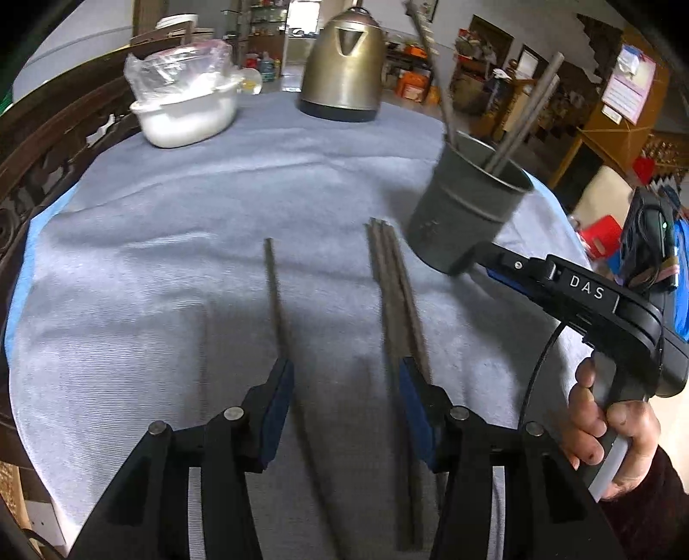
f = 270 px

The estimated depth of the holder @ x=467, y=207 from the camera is 16 centimeters.
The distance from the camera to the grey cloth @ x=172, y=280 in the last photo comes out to 17 centimeters.
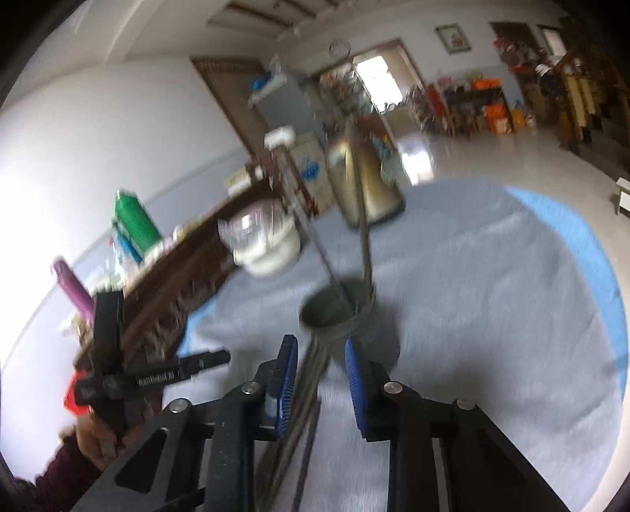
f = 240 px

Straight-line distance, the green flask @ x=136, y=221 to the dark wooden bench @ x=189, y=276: 46 centimeters.
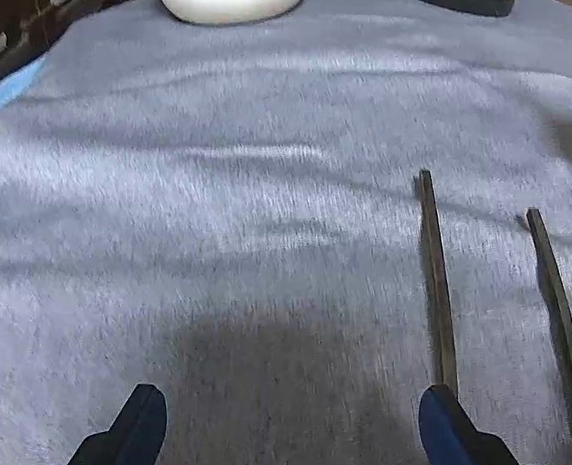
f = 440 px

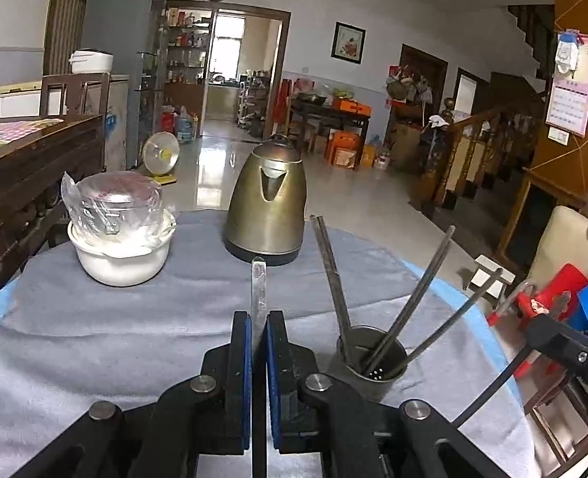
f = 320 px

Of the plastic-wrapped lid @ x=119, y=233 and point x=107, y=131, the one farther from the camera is point x=107, y=131.
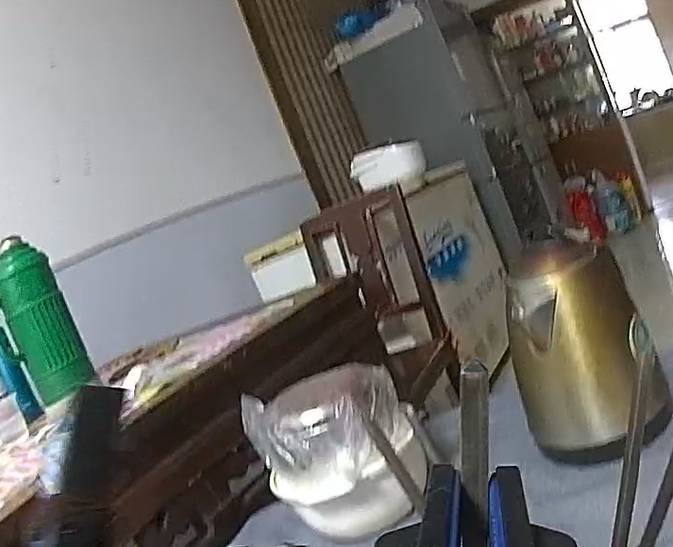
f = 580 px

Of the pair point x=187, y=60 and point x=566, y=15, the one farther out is point x=566, y=15.
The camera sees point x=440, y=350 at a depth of 163 centimeters.
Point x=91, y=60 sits 195 centimeters from the camera.
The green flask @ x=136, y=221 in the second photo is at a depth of 77 centimeters.
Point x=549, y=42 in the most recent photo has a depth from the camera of 420 centimeters.
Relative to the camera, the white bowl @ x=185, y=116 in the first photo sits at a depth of 25 centimeters.
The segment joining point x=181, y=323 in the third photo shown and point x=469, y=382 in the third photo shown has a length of 12 centimeters.
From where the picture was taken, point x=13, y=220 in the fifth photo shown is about 160 centimeters away.
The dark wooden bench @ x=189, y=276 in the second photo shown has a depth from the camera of 64 centimeters.
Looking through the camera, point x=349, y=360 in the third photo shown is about 17 centimeters away.
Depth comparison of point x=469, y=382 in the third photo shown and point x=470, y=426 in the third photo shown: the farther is point x=469, y=382 in the third photo shown.
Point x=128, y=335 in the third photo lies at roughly 18 centimeters from the camera.
